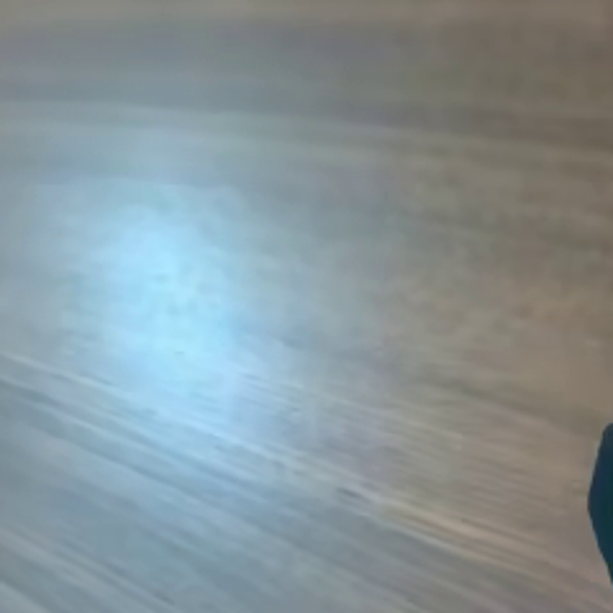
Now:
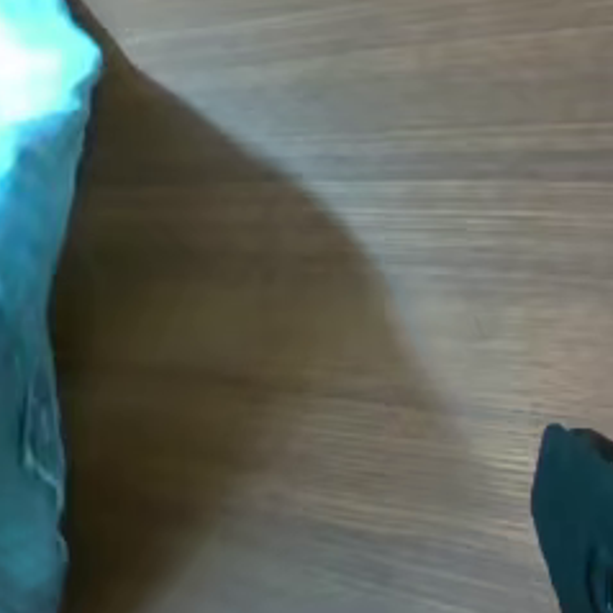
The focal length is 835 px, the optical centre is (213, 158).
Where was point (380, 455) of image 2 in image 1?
[481, 468]
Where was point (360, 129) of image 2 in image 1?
[518, 84]
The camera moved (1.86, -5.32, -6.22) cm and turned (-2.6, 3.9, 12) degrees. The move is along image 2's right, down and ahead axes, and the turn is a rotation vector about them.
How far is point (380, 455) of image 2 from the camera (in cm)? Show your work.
Same point in image 1: (481, 468)
Lens distortion: small
With the camera's turn undone = (481, 468) rotated by (2.6, -3.9, -12) degrees = (469, 366)
Parallax in x = 469 - 380 = 89 px
Pixels from centre = 469 - 213 = 256 px
Depth = (focal length · move right - pixels from centre · move ahead) / parallax = (835 · 1.86 - 256 · (-6.22)) / 89 = (1553.1 - (-1592.32)) / 89 = 3145.42 / 89 = 35.3 cm
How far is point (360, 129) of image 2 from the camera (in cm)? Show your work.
Same point in image 1: (518, 84)
Lens distortion: small
With the camera's turn undone = (518, 84) rotated by (2.6, -3.9, -12) degrees = (432, -7)
Parallax in y = -7 - 129 = -136 px
Pixels from centre = -7 - 158 = -165 px
Depth = (focal length · move down - pixels from centre · move ahead) / parallax = (835 · (-5.32) - (-165) · (-6.22)) / (-136) = (-4442.2 - 1026.3) / (-136) = -5468.5 / (-136) = 40.2 cm
